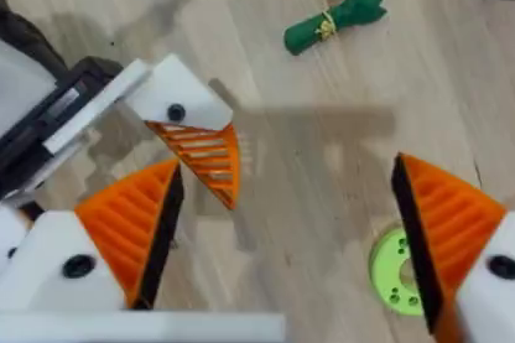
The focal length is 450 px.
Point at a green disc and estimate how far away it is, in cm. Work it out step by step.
Location: (400, 296)
Edge pixels: (383, 235), (401, 314)
Size in the image = √((401 - 383)² + (314 - 235)²) = 81 px
Real size ≈ 8.0 cm
Distance from the camera = focal length × real size / size in the image = 450 × 8.0 / 81 = 44.4 cm
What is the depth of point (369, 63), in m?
0.446
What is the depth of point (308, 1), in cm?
43.8
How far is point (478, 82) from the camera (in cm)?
45.1
